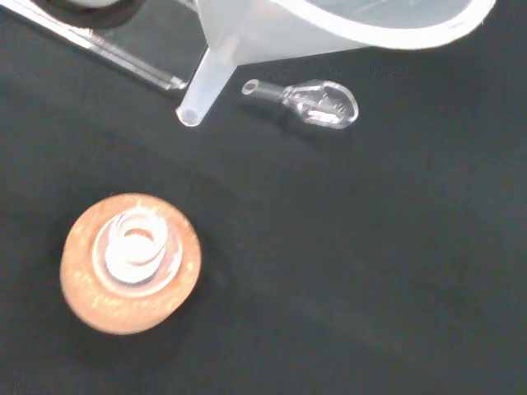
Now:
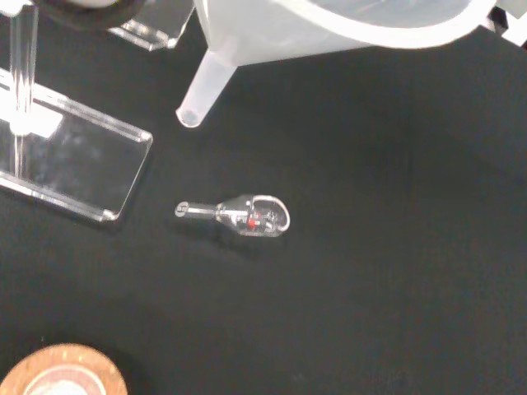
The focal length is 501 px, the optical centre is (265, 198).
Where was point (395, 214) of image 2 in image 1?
[461, 124]
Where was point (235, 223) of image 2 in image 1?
[301, 110]
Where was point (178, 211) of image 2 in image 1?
[245, 89]
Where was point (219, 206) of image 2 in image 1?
[288, 88]
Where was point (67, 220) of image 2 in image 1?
[135, 82]
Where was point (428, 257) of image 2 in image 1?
[492, 171]
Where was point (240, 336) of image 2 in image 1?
[303, 219]
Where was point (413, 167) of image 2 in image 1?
[481, 81]
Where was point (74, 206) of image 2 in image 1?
[141, 70]
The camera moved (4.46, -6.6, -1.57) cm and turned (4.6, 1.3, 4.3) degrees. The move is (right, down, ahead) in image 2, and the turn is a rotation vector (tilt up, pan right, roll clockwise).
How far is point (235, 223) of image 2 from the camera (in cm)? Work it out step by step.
Same point in image 1: (301, 110)
Lens distortion: small
Corrected for the turn = (301, 110) rotated by (-4.6, -1.3, -4.3) degrees = (284, 149)
Parallax in y = 149 - 223 = -74 px
Pixels from centre = 149 - 198 = -49 px
Depth = (focal length * move down - pixels from centre * move ahead) / parallax = (501 * (-6.6) - (-49) * (-1.57)) / (-74) = (-3306.6 - 76.93) / (-74) = -3383.53 / (-74) = 45.7 cm
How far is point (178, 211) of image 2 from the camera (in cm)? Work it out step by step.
Same point in image 1: (245, 89)
Lens distortion: small
Corrected for the turn = (245, 89) rotated by (-4.6, -1.3, -4.3) degrees = (227, 133)
Parallax in y = 133 - 211 = -78 px
Pixels from centre = 133 - 198 = -65 px
Depth = (focal length * move down - pixels from centre * move ahead) / parallax = (501 * (-6.6) - (-65) * (-1.57)) / (-78) = (-3306.6 - 102.05) / (-78) = -3408.65 / (-78) = 43.7 cm
